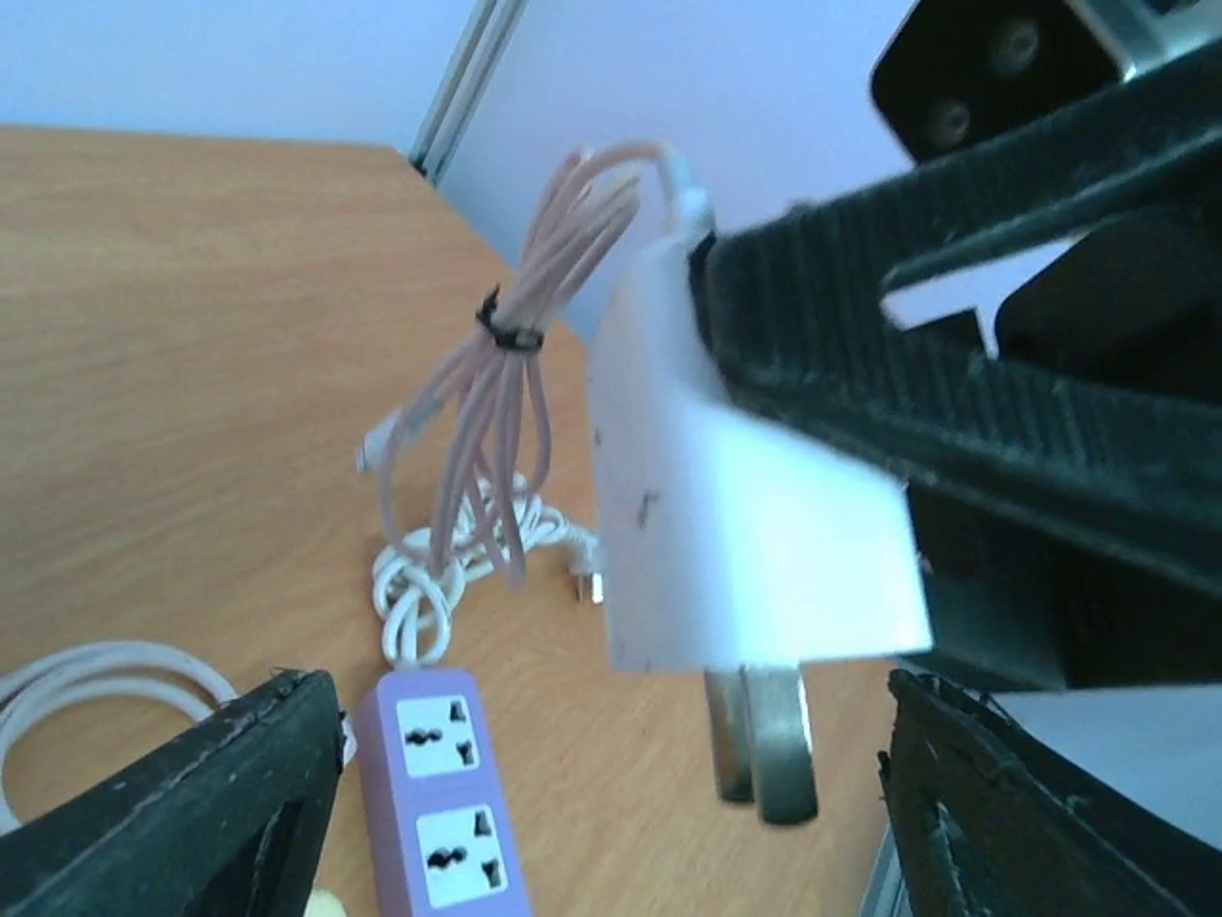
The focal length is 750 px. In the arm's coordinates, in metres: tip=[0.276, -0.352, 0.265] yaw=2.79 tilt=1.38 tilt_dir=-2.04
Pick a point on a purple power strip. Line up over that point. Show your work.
Purple power strip: at (443, 849)
Spot straight below the gripper: (609, 717)
Gap right in the image ≈ 0.059 m, after correcting for the viewing angle (in raw pixels, the point is left of the landing spot)
Gap up in the image ≈ 0.077 m, after correcting for the viewing angle (in raw pixels, the point is below the landing spot)
Image right, in the arm's axes = (cos(yaw), sin(yaw)) = (cos(2.79), sin(2.79)) = (-0.939, 0.344)
Image up, in the arm's axes = (-sin(yaw), cos(yaw)) = (-0.344, -0.939)
Move = gap right × image right + gap up × image up = 0.059 × (-0.939, 0.344) + 0.077 × (-0.344, -0.939) = (-0.082, -0.052) m
Goal = tip + move = (0.276, -0.352) + (-0.082, -0.052) = (0.194, -0.404) m
Length of the move = √((-0.082)² + (-0.052)²) = 0.097 m
Lined up already (within 0.02 m)? 0.097 ≥ 0.02, so no
